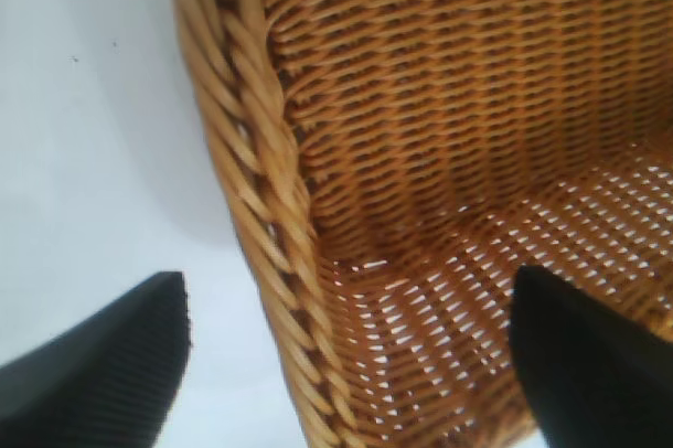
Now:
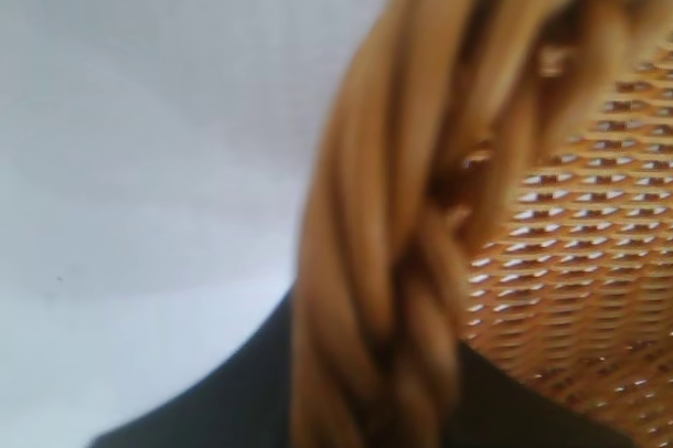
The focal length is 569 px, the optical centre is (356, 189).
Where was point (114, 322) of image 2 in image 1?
[165, 117]
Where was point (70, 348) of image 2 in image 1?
[112, 122]
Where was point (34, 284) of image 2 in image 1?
[114, 34]
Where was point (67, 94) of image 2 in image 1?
out of view
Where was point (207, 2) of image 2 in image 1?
out of view
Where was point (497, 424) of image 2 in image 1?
on the gripper
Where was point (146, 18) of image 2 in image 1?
out of view
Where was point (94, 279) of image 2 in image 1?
[170, 61]
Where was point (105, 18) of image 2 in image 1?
out of view
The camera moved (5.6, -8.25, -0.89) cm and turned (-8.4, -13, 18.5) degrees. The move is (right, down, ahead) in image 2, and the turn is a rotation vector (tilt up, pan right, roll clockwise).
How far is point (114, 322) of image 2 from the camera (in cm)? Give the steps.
Match in image 1: (165, 117)
Lens distortion: small
Corrected for the turn = (165, 117) rotated by (8.4, 13, -18.5) degrees = (271, 80)
Disparity in y = 80 - 322 = -242 px
Pixels from centre = 80 - 189 = -109 px
Depth = (focal length · move down - pixels from centre · move ahead) / disparity = (569 · (-8.25) - (-109) · (-0.89)) / (-242) = (-4694.25 - 97.01) / (-242) = -4791.26 / (-242) = 19.8 cm
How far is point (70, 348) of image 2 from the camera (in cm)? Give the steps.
Match in image 1: (112, 122)
Lens distortion: small
Corrected for the turn = (112, 122) rotated by (8.4, 13, -18.5) degrees = (228, 102)
Disparity in y = 102 - 348 = -246 px
Pixels from centre = 102 - 189 = -87 px
Depth = (focal length · move down - pixels from centre · move ahead) / disparity = (569 · (-8.25) - (-87) · (-0.89)) / (-246) = (-4694.25 - 77.43) / (-246) = -4771.68 / (-246) = 19.4 cm
